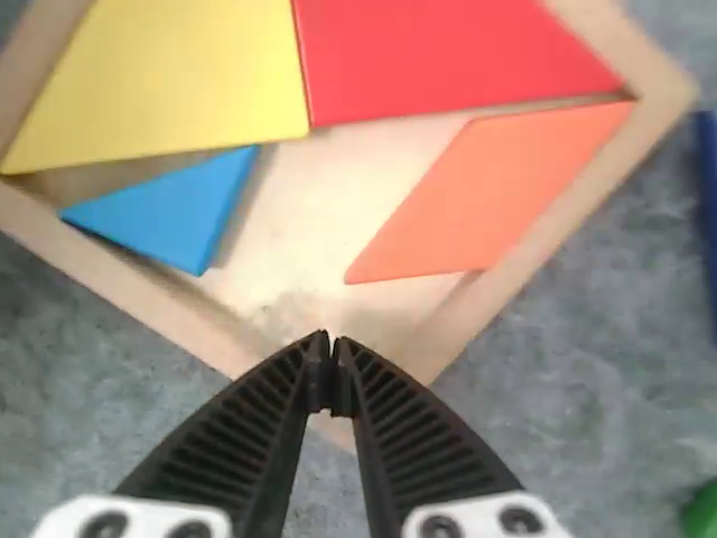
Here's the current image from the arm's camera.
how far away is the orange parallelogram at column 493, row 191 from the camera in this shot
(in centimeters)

12.6 cm

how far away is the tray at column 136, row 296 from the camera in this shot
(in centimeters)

13.0 cm

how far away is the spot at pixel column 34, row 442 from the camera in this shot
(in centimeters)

15.2 cm

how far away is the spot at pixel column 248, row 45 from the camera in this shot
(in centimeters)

11.4 cm

